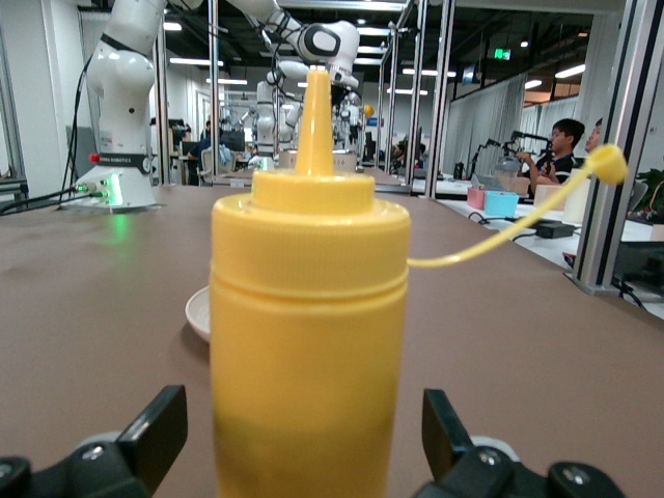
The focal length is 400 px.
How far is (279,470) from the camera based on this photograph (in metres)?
0.12

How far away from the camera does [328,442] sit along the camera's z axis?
0.369 ft

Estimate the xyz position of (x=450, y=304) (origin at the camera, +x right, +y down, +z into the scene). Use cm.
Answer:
(14.7, 6.8, 50.9)

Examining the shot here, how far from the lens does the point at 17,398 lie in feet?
0.92

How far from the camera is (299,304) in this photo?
101 millimetres

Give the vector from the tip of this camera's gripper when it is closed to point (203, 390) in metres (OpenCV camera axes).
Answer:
(-0.088, 0.046, 0.139)

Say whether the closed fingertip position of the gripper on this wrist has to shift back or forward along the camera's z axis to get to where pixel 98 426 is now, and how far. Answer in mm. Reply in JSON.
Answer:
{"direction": "forward", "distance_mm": 94}

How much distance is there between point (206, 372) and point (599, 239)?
1.842 ft

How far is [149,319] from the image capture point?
422mm

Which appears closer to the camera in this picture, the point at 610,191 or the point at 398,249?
the point at 398,249

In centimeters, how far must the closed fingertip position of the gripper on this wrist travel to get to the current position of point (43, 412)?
22.0

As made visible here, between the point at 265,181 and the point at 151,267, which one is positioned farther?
the point at 151,267

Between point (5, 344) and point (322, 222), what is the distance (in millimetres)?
397

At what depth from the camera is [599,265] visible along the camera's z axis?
0.58 metres

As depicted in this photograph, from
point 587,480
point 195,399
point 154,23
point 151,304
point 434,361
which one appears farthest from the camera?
point 154,23

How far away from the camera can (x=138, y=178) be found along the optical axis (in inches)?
42.15

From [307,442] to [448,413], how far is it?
0.05 metres

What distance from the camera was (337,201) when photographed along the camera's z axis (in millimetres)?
103

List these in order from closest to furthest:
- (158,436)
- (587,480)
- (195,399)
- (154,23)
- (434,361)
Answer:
(587,480) → (158,436) → (195,399) → (434,361) → (154,23)

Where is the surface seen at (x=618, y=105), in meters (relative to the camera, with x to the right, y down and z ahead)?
(0.379, -0.194, 0.530)

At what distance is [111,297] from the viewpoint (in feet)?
1.56

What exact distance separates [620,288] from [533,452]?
448 millimetres

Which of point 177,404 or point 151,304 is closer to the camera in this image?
point 177,404

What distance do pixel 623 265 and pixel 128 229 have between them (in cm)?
93.0

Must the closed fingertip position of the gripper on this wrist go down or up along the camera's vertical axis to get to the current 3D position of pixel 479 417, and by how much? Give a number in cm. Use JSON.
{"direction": "down", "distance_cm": 6.1}

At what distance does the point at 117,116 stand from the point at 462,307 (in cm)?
96.4

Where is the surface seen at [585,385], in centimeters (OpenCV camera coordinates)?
(21.3, 11.4, 33.8)
